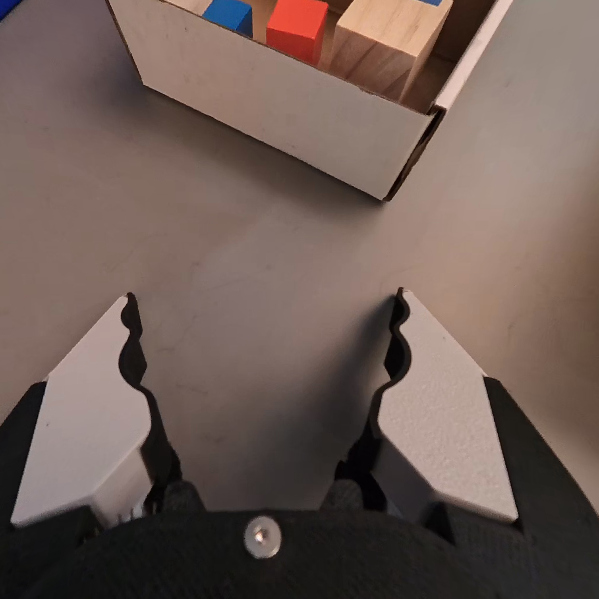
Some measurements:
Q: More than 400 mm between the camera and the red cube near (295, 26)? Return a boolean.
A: false
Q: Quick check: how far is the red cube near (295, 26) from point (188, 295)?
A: about 14.1 cm
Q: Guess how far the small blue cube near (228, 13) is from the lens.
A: about 16.9 cm
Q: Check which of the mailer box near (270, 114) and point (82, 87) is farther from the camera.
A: point (82, 87)
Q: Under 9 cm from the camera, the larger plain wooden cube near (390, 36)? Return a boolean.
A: false
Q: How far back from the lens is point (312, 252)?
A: about 15.9 cm
